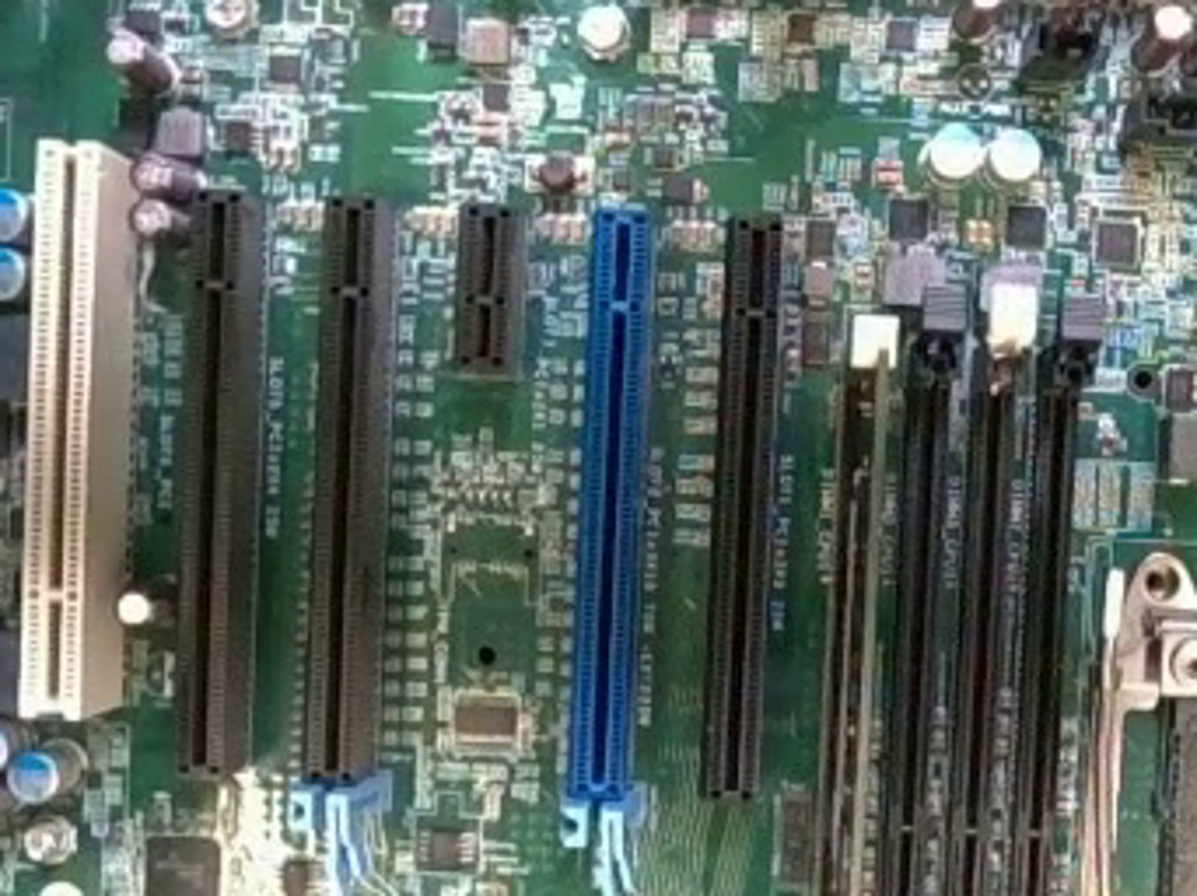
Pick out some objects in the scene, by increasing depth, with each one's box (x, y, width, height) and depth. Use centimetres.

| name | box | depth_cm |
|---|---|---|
| white PCI slot | [18, 140, 118, 581] | 20.0 |
| silver cylindrical capacitor | [105, 28, 73, 66] | 20.5 |
| black PCIe slot | [175, 189, 91, 588] | 20.6 |
| silver cylindrical capacitor | [1130, 4, 67, 73] | 20.6 |
| black PCIe slot | [700, 217, 84, 581] | 20.6 |
| silver cylindrical capacitor | [7, 738, 81, 67] | 20.8 |
| black PCIe slot | [301, 196, 95, 584] | 20.8 |
| black RAM slot | [452, 203, 76, 175] | 21.0 |

